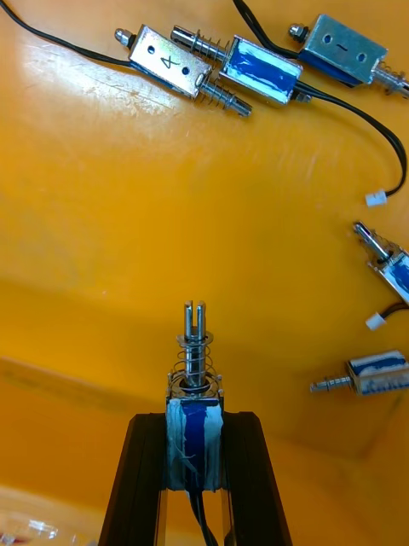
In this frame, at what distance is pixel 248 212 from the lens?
16.3 centimetres

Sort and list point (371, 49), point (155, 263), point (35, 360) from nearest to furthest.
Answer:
point (371, 49), point (155, 263), point (35, 360)

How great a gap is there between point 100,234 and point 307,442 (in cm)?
17.9

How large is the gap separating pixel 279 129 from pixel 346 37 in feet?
0.132

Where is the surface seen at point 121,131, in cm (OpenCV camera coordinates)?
(-3.4, -6.0, 15.2)

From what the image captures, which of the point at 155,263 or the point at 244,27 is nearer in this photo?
the point at 244,27

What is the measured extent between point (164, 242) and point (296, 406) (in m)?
0.127

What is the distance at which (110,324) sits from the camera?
186mm

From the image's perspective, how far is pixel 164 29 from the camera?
137 mm

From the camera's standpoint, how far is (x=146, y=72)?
134 millimetres

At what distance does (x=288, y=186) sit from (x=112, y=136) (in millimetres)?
85

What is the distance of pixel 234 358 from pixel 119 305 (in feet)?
0.234

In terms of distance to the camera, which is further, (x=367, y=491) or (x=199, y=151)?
(x=367, y=491)

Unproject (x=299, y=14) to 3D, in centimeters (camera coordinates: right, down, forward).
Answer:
(4.2, -10.1, 13.4)

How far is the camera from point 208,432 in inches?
3.58

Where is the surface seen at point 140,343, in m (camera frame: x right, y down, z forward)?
(-0.032, 0.044, 0.189)

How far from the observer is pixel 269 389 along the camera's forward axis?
0.647ft

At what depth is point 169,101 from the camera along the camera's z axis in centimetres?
14.7

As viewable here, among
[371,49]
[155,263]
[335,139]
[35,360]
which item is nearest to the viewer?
[371,49]

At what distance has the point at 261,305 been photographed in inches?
7.06

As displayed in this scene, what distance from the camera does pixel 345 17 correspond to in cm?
13.4

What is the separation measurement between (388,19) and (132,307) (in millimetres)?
173
